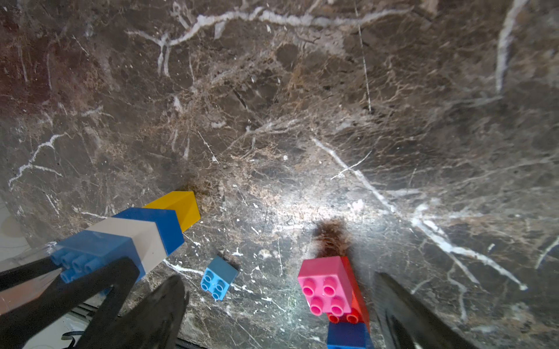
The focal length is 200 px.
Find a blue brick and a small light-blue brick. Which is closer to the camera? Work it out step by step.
Blue brick: pixel (348, 336), depth ≈ 16.1 cm
Small light-blue brick: pixel (218, 278), depth ≈ 21.7 cm
Compare the depths: 16.1 < 21.7
Closer: blue brick
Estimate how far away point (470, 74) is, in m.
0.110
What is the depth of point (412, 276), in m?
0.158
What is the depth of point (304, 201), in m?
0.172
